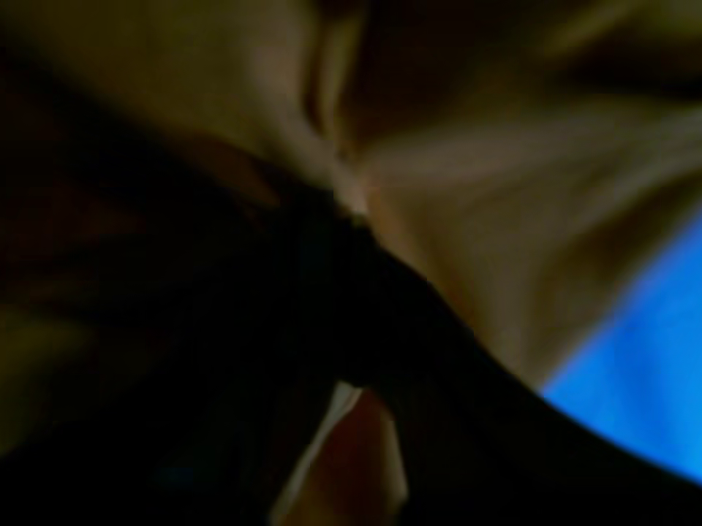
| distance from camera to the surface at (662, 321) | 9.7 inches |
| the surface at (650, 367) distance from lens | 10.5 inches |
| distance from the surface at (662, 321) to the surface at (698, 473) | 8.3 inches |
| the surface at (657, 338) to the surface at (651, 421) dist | 3.1 inches |
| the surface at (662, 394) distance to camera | 11.3 inches |
